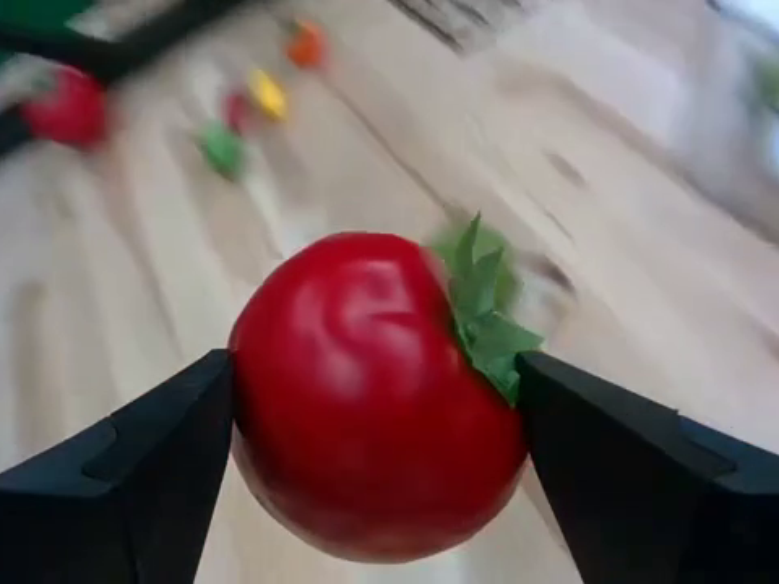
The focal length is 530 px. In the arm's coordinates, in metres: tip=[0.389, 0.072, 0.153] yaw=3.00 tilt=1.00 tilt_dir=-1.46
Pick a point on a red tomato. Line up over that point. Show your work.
Red tomato: at (378, 453)
Spot straight below the gripper: (389, 380)
Gap right in the image ≈ 0.001 m
Gap up in the image ≈ -0.019 m
Image right, in the arm's axes = (cos(yaw), sin(yaw)) = (cos(3.00), sin(3.00)) = (-0.990, 0.141)
Image up, in the arm's axes = (-sin(yaw), cos(yaw)) = (-0.141, -0.990)
Move = gap right × image right + gap up × image up = 0.001 × (-0.990, 0.141) + (-0.019) × (-0.141, -0.990) = (0.002, 0.019) m
Goal = tip + move = (0.389, 0.072) + (0.002, 0.019) = (0.391, 0.091) m
Distance to move = √(0.002² + 0.019²) = 0.019 m
Lined up before the move (within 0.02 m)? 0.019 < 0.02, so yes
